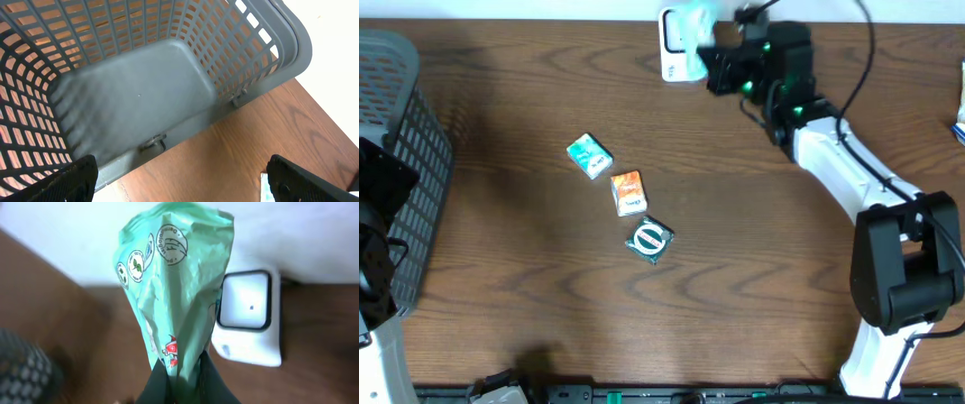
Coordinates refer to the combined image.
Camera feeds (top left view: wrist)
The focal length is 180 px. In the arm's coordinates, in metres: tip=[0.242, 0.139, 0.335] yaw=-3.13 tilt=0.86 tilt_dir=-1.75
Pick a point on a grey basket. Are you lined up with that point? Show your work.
Grey basket: at (140, 96)
Where the gripper would land if it went straight down: (146, 172)
Offset right in the image ≈ -0.029 m
Offset up in the image ≈ 0.174 m
Image right, in the arm's axes = (cos(yaw), sin(yaw)) = (cos(-3.13), sin(-3.13)) = (-1.000, -0.012)
Image up, in the arm's axes = (-sin(yaw), cos(yaw)) = (0.012, -1.000)
Move = offset right × image right + offset up × image up = -0.029 × (-1.000, -0.012) + 0.174 × (0.012, -1.000) = (0.031, -0.174) m
Target = tip + move = (0.242, 0.139) + (0.031, -0.174) = (0.273, -0.035) m
Length of the move = √(0.031² + (-0.174)²) = 0.177 m
Lined up (within 0.02 m)? 0.177 ≥ 0.02, so no
